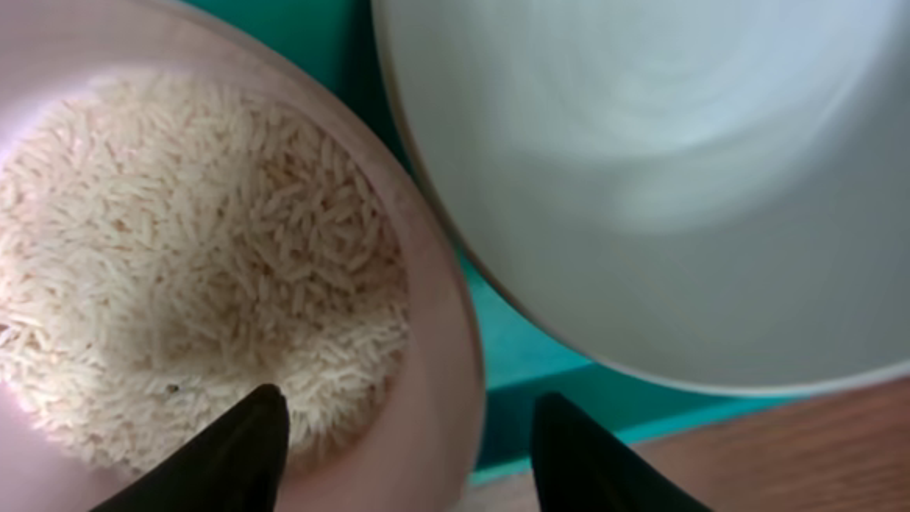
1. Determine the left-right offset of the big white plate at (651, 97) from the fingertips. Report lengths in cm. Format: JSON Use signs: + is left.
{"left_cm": -5.1}
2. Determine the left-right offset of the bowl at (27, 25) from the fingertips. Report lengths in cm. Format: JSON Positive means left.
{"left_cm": 5.1}
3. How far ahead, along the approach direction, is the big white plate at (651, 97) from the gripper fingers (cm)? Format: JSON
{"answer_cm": 3.8}
